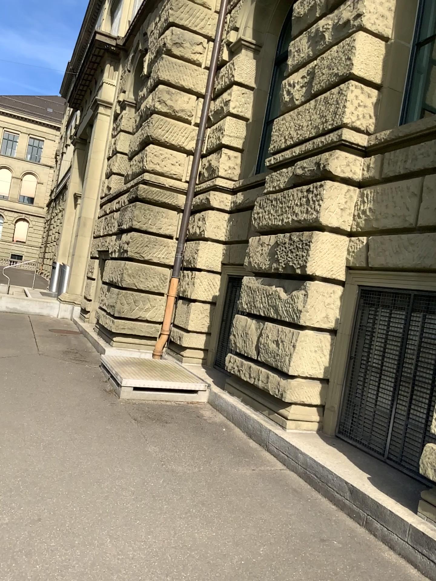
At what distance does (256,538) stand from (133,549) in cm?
80

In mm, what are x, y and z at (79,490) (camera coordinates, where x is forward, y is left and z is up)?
(3285, 936, -1401)

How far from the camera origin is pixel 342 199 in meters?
4.95

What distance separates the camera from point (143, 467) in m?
3.77

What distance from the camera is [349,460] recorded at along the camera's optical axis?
4.27 m

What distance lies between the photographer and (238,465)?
411 centimetres

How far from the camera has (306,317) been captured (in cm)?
492

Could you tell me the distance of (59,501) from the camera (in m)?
3.10

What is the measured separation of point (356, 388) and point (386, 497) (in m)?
1.42

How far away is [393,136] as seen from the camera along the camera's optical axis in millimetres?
4504

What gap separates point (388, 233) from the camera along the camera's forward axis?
441 cm

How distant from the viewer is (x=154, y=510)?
3184 millimetres

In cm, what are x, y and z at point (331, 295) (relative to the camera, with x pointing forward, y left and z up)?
(491, -116, -11)

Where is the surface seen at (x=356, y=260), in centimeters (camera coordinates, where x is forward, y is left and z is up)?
(475, -137, 23)

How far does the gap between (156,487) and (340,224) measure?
120 inches

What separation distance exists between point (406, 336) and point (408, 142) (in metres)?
1.75

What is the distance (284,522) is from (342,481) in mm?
649
